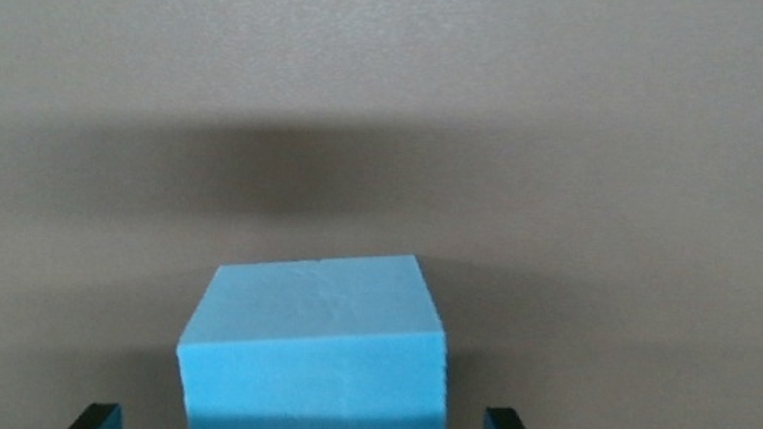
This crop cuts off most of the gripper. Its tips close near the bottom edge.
Work out where to send the fingers, relative to themselves, to reach the blue block at 312,361.
Right 0.3 cm / up 2.5 cm / back 2.3 cm.
